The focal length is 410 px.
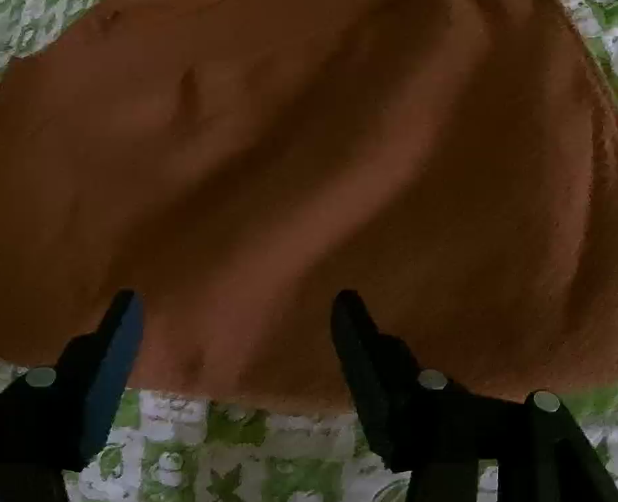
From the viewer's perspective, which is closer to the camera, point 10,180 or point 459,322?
point 459,322

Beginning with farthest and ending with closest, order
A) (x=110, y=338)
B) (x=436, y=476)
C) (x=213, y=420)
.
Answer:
1. (x=213, y=420)
2. (x=110, y=338)
3. (x=436, y=476)

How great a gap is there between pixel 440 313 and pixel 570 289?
0.171 ft

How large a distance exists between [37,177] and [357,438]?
0.862 ft

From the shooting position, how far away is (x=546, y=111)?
0.149m

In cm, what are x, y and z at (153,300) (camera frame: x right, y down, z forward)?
(-7.2, 2.5, 18.5)

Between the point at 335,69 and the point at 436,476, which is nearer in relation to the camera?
the point at 436,476

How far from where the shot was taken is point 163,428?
0.200 m

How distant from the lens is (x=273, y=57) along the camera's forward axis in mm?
237

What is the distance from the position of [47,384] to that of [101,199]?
0.595 ft

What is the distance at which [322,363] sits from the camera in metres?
0.169

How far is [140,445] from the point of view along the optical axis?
0.199 meters

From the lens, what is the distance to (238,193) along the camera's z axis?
0.653 ft

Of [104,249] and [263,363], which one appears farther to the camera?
[104,249]

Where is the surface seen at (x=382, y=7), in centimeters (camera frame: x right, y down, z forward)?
(4.7, -13.5, 20.4)

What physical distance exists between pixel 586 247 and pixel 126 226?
224mm

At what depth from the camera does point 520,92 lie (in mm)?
157

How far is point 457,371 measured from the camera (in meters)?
0.139

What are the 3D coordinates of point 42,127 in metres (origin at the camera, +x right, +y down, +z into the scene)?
(-0.210, -0.094, 0.266)

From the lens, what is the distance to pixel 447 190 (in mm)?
161

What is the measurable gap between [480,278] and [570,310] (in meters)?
0.039

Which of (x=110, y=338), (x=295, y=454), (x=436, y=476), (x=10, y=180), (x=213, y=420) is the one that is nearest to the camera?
(x=436, y=476)

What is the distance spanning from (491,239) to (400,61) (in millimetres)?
100
